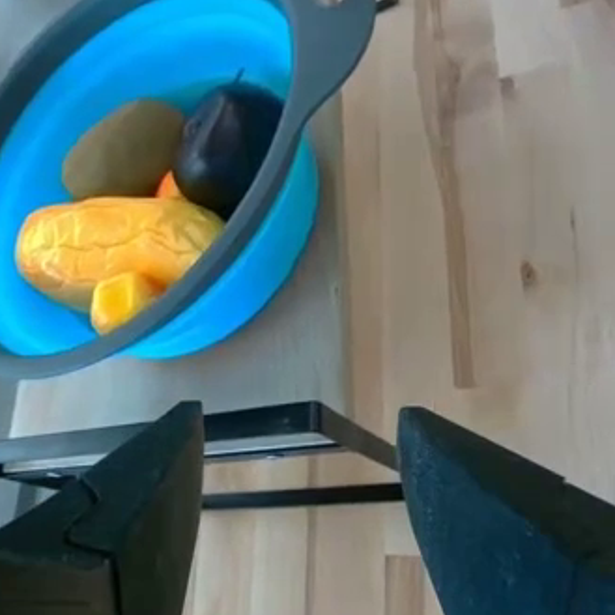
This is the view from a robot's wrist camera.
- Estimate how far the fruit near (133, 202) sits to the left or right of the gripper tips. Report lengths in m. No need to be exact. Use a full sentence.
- Taken left-right from the claw, the fruit near (133, 202) is located 0.06 m to the left.
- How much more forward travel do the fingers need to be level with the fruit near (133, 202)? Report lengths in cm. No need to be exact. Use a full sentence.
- Counting only the direction the gripper points, the fruit near (133, 202) is ahead of the jaw tips by 16 cm.
